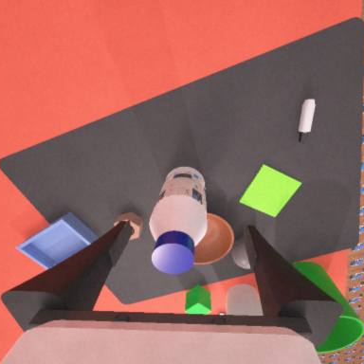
- closest between the bowl located at [214, 241] and the tile located at [269, 191]: the tile
- measured depth of the bottle located at [178, 220]: 0.142 m
- depth order the plug located at [306, 119] vs the tray located at [57, 241] - farther: the tray
- the ball located at [240, 253] camera depth: 0.235 m
- the nut located at [135, 223] distance from lens: 0.250 m
- less depth (the cube located at [198, 301] vs the surface at [134, 70]): the surface at [134, 70]
- range to the surface at [5, 321]: 0.400 m
- the surface at [130, 211] distance to camera: 0.262 m
